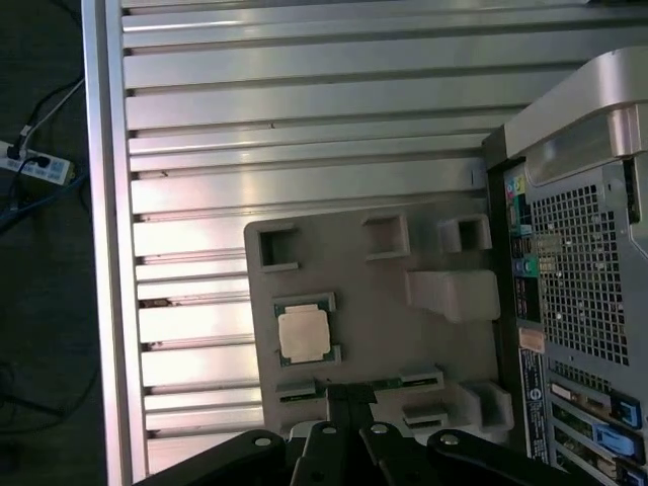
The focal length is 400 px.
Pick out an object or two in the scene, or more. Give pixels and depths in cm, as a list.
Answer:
- cpu [305,332]: 34.8 cm

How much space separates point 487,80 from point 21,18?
1427mm

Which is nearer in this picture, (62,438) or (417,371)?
(417,371)

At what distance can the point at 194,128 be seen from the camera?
37.5 cm

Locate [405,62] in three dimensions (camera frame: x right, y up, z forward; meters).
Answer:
(0.080, 0.179, 0.382)

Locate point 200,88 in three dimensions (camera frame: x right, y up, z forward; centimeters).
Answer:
(-11.5, 15.2, 37.8)

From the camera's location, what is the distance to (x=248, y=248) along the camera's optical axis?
364mm

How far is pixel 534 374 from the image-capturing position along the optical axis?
1.162 ft

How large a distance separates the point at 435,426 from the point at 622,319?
175 mm

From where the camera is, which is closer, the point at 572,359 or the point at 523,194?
the point at 572,359

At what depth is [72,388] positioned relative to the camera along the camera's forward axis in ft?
3.765

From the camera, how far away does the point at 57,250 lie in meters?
1.158

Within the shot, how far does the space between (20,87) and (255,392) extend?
51.79 inches

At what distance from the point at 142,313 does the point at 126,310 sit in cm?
1.5

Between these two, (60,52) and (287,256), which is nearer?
(287,256)

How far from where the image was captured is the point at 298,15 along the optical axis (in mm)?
382

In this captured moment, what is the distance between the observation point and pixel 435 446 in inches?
4.14

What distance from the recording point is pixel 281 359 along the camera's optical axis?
0.350 meters
